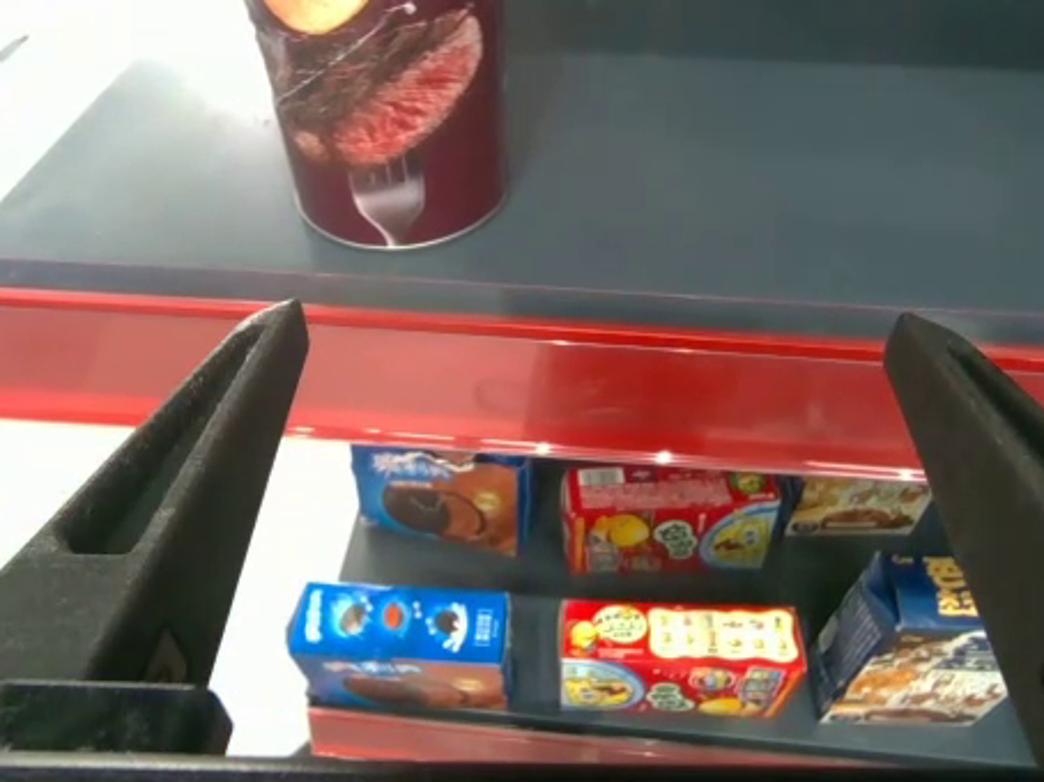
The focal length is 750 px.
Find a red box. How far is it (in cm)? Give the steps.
Pixel: (656, 656)
Edges: (561, 655), (803, 662)
Size in pixels = sqrt((803 - 561)^2 + (662 - 655)^2) = 242 px
Actual size ≈ 15.5 cm
Depth = focal length * actual size / size in pixels = 750 * 15.5 / 242 = 48.0 cm
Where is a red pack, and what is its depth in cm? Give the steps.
Pixel: (656, 518)
Edges: (564, 518), (778, 518)
Size in pixels = 778 - 564 = 214 px
Actual size ≈ 16.0 cm
Depth = focal length * actual size / size in pixels = 750 * 16.0 / 214 = 56.1 cm
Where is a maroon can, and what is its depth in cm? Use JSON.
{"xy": [375, 21], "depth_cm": 17.8}
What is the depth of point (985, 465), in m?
0.099
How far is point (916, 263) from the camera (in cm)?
22.0
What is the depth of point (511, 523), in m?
0.595
